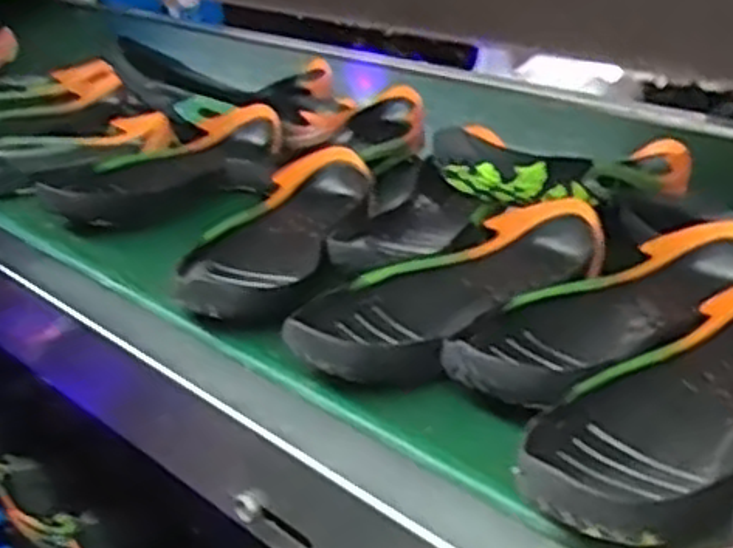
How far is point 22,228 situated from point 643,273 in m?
0.496

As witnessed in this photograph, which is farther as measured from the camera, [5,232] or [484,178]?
[5,232]

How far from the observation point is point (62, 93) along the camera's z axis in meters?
1.065

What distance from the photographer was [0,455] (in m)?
1.090

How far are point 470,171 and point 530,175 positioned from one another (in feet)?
0.141

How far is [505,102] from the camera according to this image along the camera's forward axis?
1.175m

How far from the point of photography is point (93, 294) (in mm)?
685

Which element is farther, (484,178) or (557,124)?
(557,124)

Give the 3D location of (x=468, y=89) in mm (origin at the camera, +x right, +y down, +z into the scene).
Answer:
(121, -218, 1158)

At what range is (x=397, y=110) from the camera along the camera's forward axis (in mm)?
973

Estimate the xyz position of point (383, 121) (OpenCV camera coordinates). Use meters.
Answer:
(0.017, -0.150, 0.963)

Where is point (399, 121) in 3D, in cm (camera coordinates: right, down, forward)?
(3.2, -15.1, 97.4)

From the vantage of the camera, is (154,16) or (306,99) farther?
(154,16)

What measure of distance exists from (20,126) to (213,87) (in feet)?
0.683

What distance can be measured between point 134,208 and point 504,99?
1.775 feet

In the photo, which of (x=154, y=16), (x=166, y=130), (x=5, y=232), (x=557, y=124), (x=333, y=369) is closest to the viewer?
(x=333, y=369)

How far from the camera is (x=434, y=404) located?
530 millimetres

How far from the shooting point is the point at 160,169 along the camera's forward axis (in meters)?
0.850

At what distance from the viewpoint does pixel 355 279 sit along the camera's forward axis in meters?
0.612

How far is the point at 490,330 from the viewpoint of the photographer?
1.844 ft

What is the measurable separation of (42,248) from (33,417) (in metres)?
0.370

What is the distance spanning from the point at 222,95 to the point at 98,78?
0.202 meters

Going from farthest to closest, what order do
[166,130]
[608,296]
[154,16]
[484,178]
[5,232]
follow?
[154,16] > [166,130] > [5,232] > [484,178] > [608,296]
